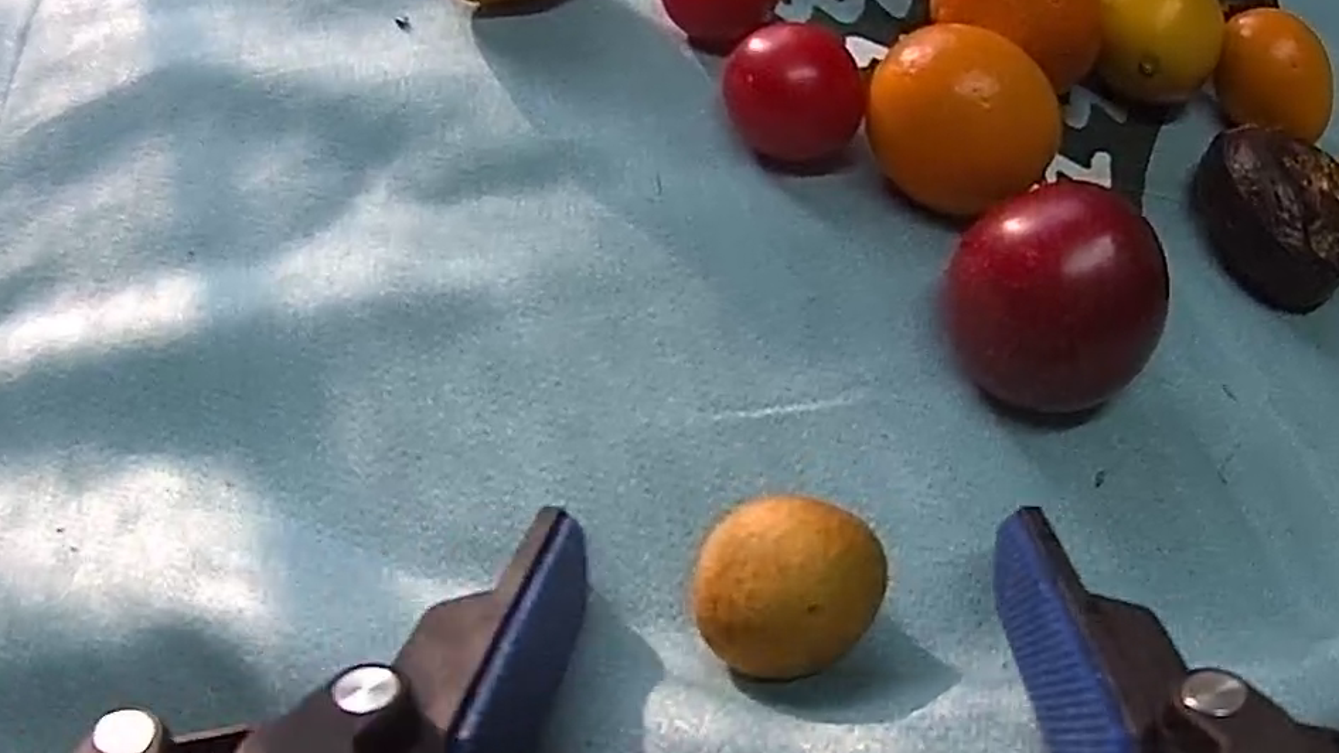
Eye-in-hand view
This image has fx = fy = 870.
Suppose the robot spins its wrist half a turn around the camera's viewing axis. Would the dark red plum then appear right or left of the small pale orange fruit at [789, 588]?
left
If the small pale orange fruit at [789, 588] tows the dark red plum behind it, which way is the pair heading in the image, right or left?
left
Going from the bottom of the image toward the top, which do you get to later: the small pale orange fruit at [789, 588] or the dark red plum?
the dark red plum
